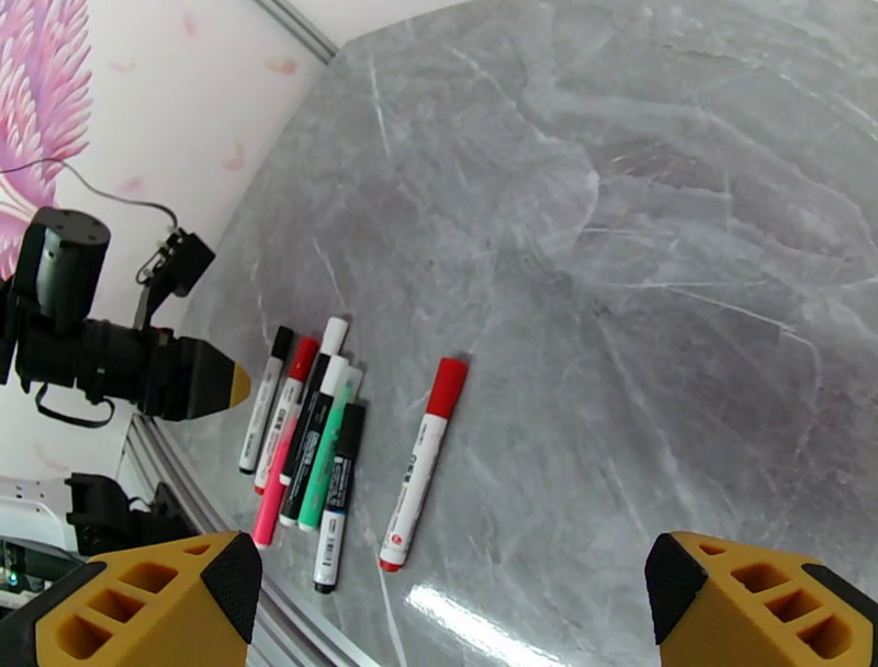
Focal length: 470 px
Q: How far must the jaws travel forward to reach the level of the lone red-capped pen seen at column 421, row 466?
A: ~15.6 centimetres
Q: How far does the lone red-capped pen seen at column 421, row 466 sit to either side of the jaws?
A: Left 2.0 centimetres
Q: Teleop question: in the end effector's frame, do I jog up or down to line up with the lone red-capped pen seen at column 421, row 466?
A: Down
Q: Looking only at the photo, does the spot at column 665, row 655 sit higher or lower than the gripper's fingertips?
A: Lower
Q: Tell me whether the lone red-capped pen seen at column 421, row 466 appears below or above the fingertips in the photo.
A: Above
